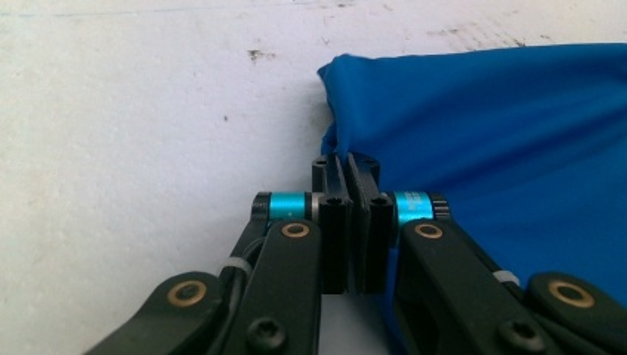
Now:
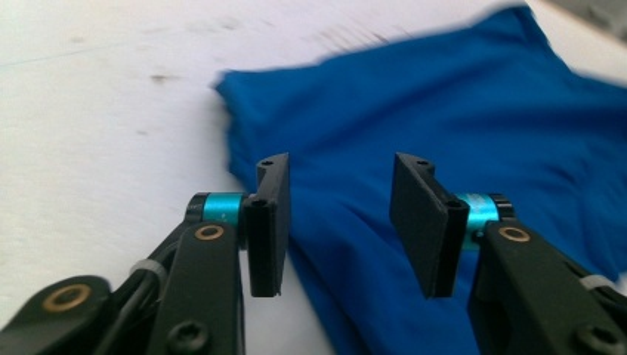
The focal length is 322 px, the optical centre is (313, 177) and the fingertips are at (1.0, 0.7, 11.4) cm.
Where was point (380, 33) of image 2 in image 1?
[521, 39]
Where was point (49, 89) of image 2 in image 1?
[134, 48]
